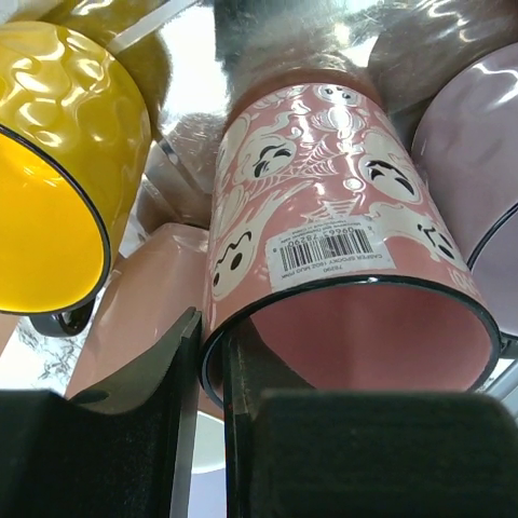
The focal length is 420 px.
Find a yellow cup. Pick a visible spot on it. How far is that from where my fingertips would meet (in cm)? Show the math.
Where the fingertips would meet: pixel (214, 317), depth ≈ 14.9 cm
Yellow cup: pixel (18, 137), depth ≈ 11.3 cm
Ahead = object depth - fingertip depth = 11.3 - 14.9 = -3.6 cm
Right of the fingertips ≈ -5.1 cm
Down from the fingertips ≈ -5.3 cm
Distance = √(ahead² + right² + down²) = √((-3.6)² + (-5.1)² + (-5.3)²) = 8.2 cm
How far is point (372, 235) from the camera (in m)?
0.107
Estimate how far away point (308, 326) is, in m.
0.170
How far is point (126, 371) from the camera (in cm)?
8.9
